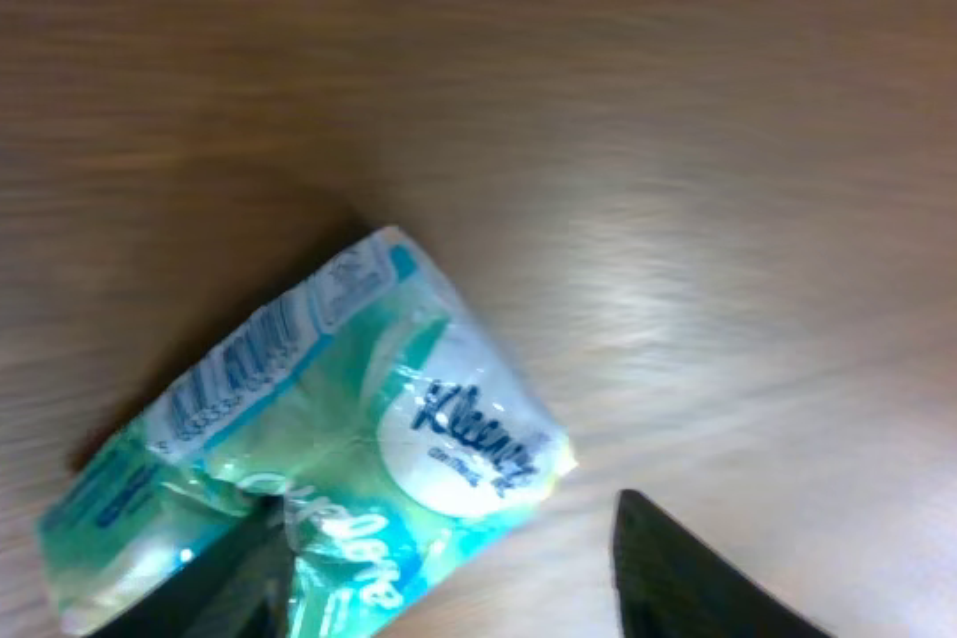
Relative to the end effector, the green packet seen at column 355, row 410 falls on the left.
